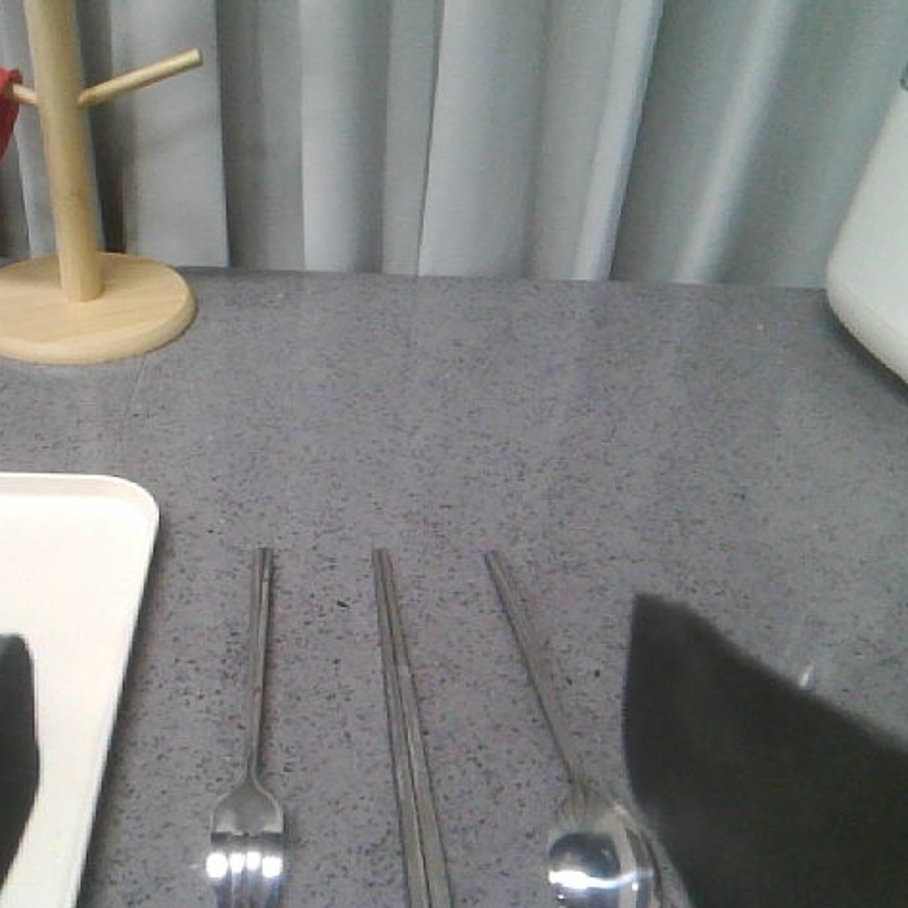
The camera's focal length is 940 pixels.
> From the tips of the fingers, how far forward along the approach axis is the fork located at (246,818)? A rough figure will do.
~6 in
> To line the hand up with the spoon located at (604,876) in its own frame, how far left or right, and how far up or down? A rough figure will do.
4 in right, 7 in down
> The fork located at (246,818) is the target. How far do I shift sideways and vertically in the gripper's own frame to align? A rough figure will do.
1 in left, 7 in down
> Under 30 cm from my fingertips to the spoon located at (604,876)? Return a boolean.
true
